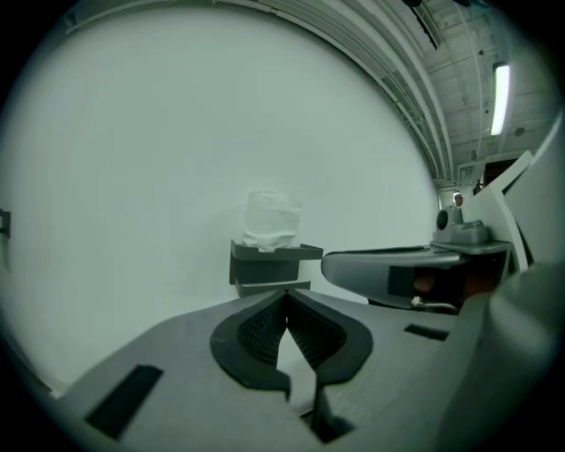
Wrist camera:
Operator: Can you measure the surface at <199, 291> to the point at <272, 221>? In centimetres, please. A rough figure will do.
Robot: 21
Operator: In terms of depth, which comes first from the camera: the surface at <177, 161> or the surface at <363, 135>?
Robot: surface at <177, 161>
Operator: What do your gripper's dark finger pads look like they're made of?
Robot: Black rubber or plastic
Operator: Would you say the point at <272, 221> lies more than 10 centimetres from where the camera is? Yes or no?
Robot: yes
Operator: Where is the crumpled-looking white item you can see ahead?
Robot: On the small grey shelf
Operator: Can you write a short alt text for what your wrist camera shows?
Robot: A gripper points toward a pale wall where a white object rests on a small dark shelf.
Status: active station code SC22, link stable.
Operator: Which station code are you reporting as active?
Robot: The active station code is SC22.
